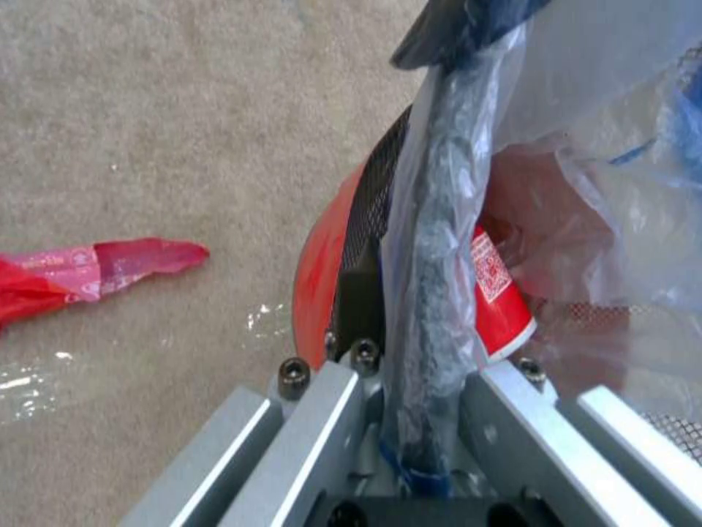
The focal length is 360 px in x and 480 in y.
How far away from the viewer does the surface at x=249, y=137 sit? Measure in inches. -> Approx. 19.9 in.
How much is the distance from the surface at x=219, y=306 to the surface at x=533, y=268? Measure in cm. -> Approx. 33.6 cm.
